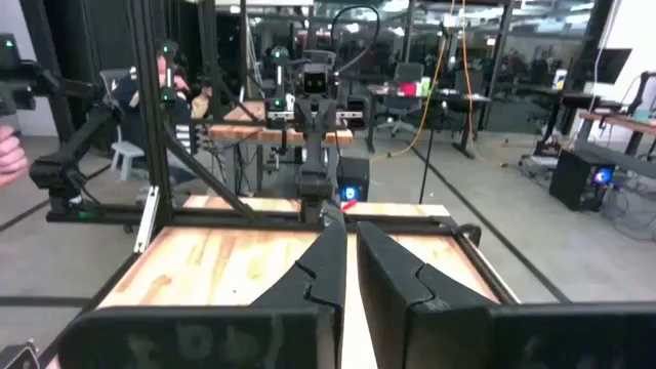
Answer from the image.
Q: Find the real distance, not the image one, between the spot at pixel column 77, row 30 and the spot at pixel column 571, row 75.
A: 5.06 m
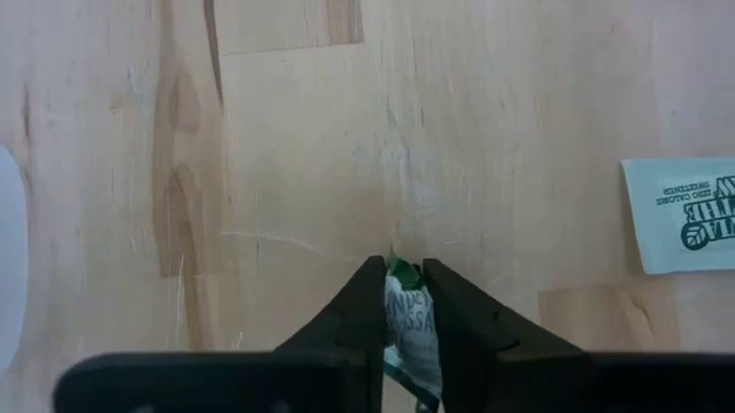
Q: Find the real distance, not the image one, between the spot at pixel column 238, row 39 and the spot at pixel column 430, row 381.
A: 0.11 m
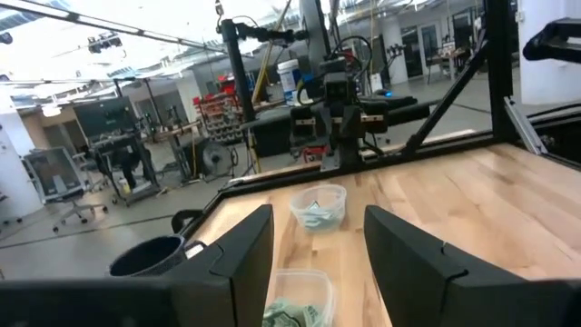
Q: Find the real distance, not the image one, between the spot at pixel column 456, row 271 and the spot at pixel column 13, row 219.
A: 5.64 m
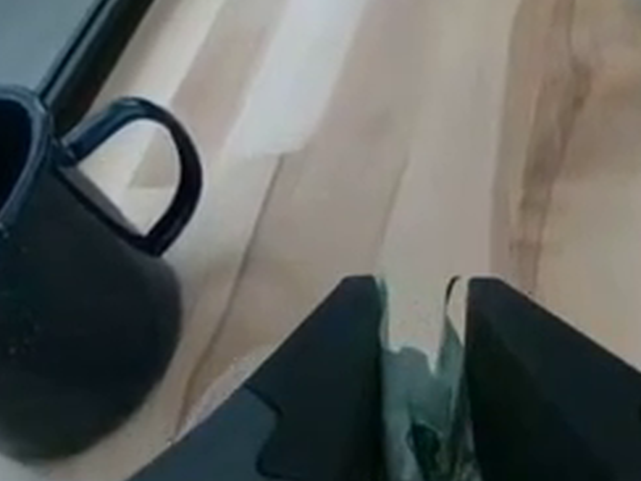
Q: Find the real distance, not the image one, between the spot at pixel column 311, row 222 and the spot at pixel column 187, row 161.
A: 0.05 m
